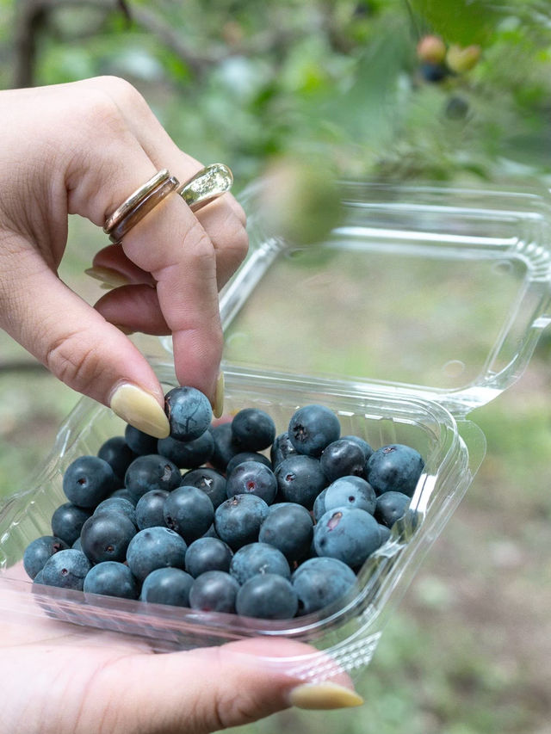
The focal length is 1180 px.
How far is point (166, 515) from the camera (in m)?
0.28
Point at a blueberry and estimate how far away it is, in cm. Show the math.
Pixel: (347, 535)
Edges: (313, 533), (380, 537)
Span in the image = √((380 − 313)² + (537 − 533)²) = 67 px
Physical span ≈ 1.5 cm
Distance = focal length × physical span / span in the image = 1180 × 1.5 / 67 = 26.4 cm
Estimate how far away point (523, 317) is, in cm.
36.8
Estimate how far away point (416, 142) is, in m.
0.35
